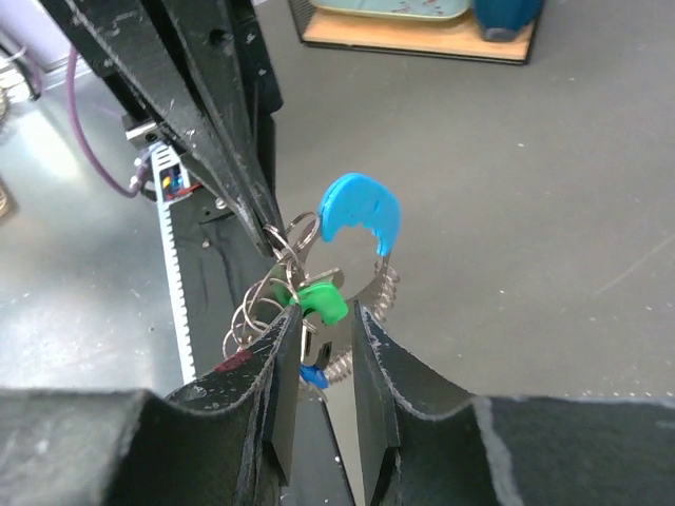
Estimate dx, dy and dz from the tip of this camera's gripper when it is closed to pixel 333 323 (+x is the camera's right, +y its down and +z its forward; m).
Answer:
(0.002, 0.011, 0.043)

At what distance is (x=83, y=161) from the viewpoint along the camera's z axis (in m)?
0.56

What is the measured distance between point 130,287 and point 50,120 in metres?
0.34

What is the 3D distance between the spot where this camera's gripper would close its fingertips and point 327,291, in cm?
3.5

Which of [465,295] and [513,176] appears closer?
[465,295]

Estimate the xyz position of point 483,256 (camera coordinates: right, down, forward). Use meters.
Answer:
(0.144, 0.000, 0.406)

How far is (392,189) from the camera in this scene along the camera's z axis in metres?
0.46

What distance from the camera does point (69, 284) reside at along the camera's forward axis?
48.8 centimetres

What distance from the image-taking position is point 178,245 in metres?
0.48

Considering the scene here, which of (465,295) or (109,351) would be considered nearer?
(465,295)

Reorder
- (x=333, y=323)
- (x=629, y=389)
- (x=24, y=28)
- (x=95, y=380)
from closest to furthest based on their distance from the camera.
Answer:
(x=333, y=323), (x=629, y=389), (x=95, y=380), (x=24, y=28)

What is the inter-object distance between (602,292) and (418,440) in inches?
15.62

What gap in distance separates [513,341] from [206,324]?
30.2 centimetres

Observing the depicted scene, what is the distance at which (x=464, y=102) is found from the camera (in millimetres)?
481

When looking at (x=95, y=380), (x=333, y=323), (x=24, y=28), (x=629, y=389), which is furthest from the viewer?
(x=24, y=28)

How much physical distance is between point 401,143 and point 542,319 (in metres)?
0.24

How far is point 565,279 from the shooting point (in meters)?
0.38

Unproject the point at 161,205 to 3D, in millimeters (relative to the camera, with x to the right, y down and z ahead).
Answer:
(-217, -63, 508)

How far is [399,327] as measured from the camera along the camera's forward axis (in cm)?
39.6

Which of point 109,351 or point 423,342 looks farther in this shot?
point 109,351

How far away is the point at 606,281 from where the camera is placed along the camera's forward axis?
374mm

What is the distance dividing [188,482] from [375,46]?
1.886ft

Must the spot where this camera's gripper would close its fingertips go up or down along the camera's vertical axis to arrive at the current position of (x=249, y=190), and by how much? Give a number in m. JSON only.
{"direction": "up", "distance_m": 0.046}

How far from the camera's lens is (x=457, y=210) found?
1.412 ft

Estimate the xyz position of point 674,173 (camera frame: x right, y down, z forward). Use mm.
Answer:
(330, -81, 400)

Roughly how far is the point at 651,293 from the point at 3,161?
819 millimetres

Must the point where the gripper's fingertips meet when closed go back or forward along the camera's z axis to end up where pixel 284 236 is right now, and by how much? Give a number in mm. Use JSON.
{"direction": "forward", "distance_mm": 21}
